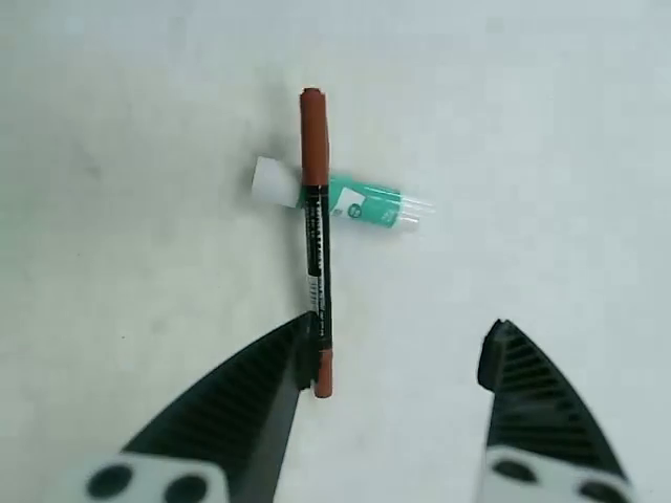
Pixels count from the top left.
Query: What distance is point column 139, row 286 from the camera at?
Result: 9.0 in, roughly.
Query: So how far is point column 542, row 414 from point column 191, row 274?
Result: It's about 7.3 in.
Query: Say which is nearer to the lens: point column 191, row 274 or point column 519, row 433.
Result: point column 519, row 433
